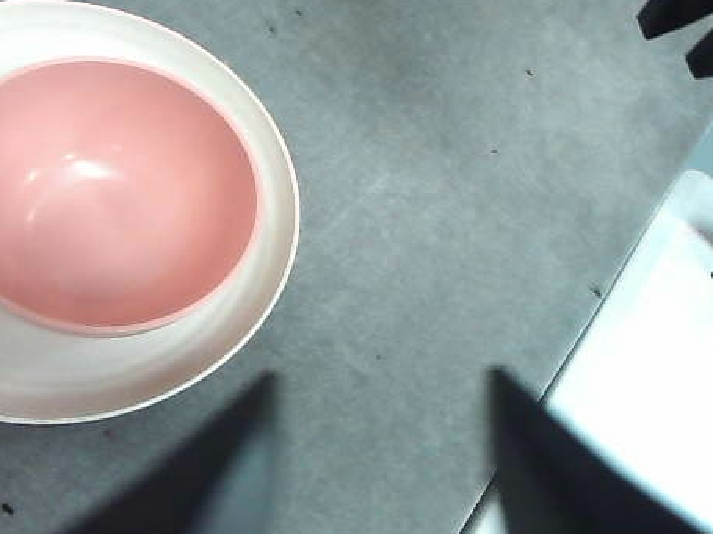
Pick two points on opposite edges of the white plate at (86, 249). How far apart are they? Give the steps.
Real size ≈ 16.3 cm
Edge pixels: (86, 5), (86, 418)
Apparent size = 418 - 5 = 413 px
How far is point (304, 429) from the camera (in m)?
0.327
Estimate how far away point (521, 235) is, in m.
0.429
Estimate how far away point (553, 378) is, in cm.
39.4
